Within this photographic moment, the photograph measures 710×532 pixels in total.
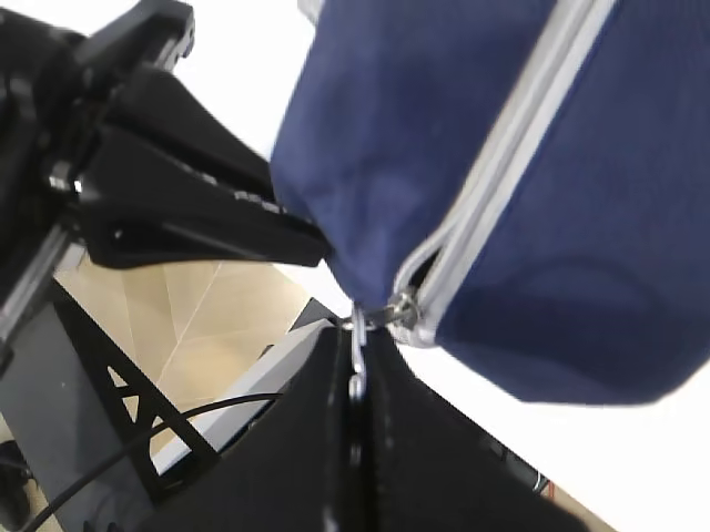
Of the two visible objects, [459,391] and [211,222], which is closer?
[211,222]

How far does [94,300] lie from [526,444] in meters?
1.564

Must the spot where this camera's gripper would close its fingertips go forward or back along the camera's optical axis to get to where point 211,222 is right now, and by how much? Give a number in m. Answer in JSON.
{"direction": "forward", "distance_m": 0.042}

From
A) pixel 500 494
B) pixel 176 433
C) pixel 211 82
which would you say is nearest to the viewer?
pixel 500 494

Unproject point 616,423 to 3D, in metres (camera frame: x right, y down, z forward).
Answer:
(0.145, 0.100, 0.309)

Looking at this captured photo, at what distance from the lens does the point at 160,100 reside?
164 millimetres

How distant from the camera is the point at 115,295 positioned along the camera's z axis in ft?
5.201

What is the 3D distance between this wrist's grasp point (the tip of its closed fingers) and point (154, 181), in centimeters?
8.0

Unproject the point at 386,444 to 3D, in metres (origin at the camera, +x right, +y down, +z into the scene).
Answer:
(0.004, 0.027, 0.074)

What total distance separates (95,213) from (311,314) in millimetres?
943

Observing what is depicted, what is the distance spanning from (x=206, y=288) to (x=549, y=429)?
3.795 feet

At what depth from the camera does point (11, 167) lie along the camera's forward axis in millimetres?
141

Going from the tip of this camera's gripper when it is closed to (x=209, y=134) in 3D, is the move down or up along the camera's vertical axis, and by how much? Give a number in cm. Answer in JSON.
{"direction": "up", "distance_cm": 6.0}

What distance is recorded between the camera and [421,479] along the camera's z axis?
66mm

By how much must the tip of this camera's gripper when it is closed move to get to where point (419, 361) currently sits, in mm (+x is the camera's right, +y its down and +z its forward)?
(41, 50, 232)

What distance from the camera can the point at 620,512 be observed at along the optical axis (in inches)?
12.16

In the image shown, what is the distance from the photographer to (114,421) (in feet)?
1.624

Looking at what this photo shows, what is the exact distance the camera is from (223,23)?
15.95 inches

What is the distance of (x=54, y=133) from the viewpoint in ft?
0.489

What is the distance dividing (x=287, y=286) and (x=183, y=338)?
1.294 feet

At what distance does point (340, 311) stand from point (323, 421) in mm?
291

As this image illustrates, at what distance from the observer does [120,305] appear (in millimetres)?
1577

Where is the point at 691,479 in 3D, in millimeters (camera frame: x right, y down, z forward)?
(179, 126, 294)

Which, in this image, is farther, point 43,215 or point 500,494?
point 43,215

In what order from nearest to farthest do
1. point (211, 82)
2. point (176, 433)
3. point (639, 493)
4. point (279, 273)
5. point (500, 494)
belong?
point (500, 494) < point (639, 493) < point (211, 82) < point (176, 433) < point (279, 273)

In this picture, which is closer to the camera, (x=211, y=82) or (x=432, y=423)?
(x=432, y=423)

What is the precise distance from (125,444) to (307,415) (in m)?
0.491
